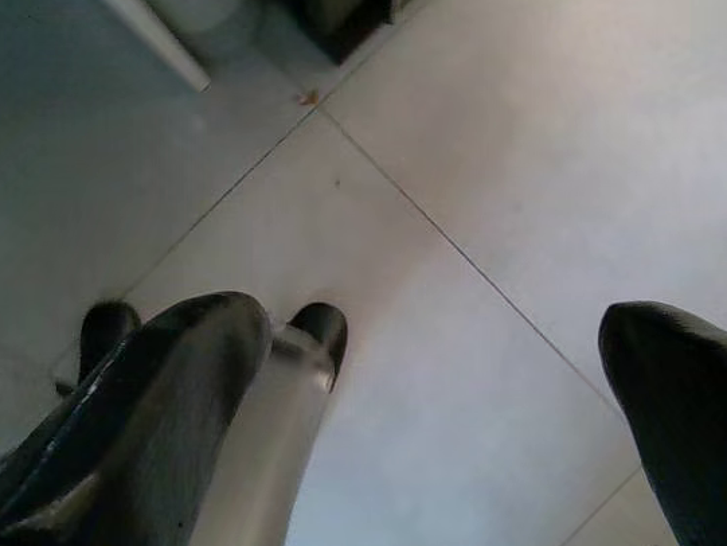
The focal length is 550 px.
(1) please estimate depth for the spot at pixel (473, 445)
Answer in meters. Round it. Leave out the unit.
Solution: 0.64
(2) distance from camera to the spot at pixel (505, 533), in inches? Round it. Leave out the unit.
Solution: 25
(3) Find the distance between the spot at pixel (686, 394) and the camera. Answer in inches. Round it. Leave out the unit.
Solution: 3
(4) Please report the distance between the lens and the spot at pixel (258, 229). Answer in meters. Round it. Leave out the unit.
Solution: 0.63
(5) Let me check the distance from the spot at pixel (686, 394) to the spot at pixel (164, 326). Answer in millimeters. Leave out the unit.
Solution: 76
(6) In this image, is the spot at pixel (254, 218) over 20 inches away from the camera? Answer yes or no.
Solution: Yes.
